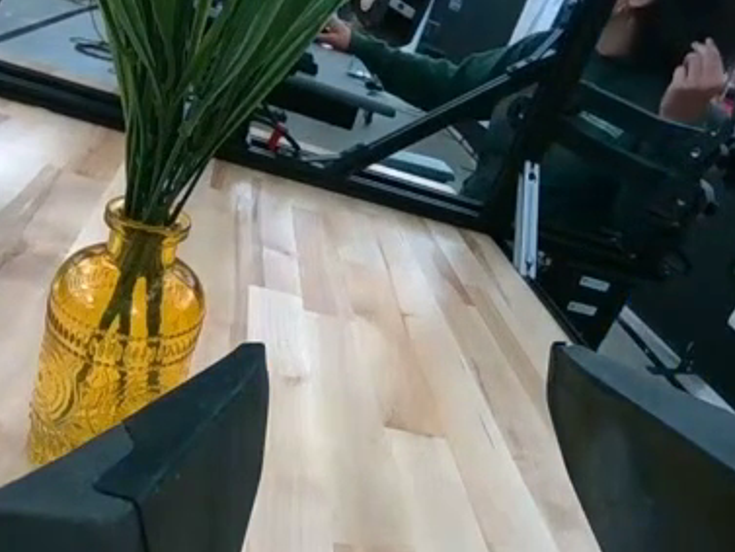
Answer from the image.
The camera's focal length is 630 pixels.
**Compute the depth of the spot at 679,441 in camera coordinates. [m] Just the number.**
0.07

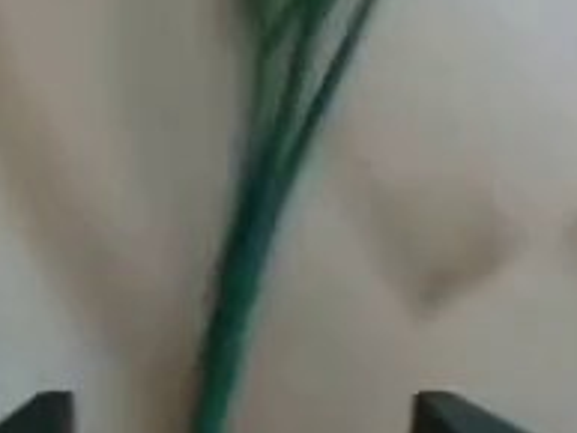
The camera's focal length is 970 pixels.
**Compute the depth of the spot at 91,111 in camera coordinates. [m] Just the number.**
0.15

